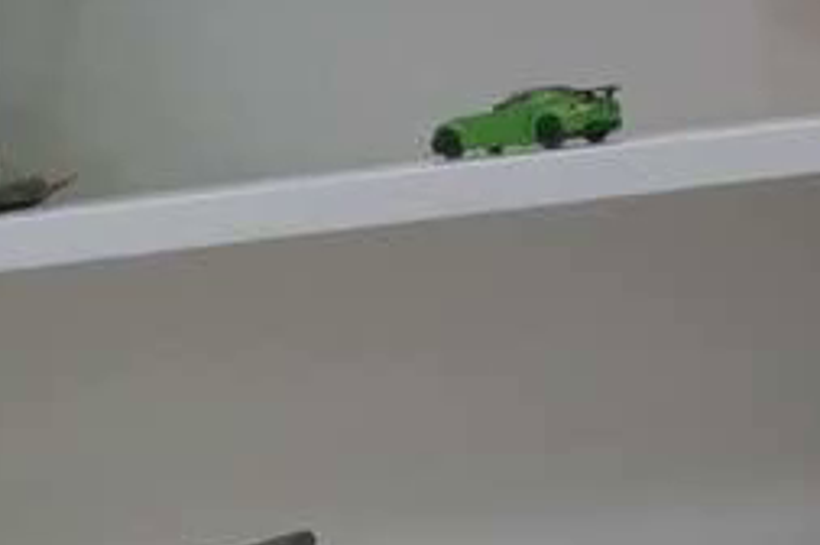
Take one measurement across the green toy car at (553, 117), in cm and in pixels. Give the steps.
True size ≈ 7.7 cm
Edges: (436, 132), (619, 109)
Size in pixels = √((619 - 436)² + (132 - 109)²) = 184 px
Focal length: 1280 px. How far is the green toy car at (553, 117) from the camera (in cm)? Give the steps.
Distance = focal length · true size / size in pixels = 1280 · 7.7 / 184 = 53.6 cm
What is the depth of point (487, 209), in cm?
45.2
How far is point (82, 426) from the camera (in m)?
0.70
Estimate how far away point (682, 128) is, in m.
0.69
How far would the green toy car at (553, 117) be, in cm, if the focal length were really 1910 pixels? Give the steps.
Distance = focal length · true size / size in pixels = 1910 · 7.7 / 184 = 79.9 cm
